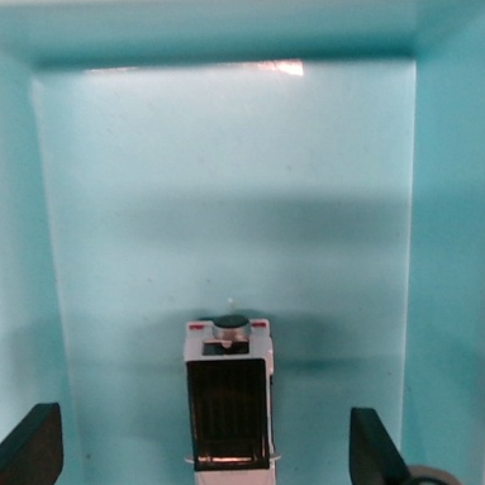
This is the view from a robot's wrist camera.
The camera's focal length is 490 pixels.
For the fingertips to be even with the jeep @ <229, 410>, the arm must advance 3.8 inches.
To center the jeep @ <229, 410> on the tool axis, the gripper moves 0.2 inches right and 1.7 inches down.
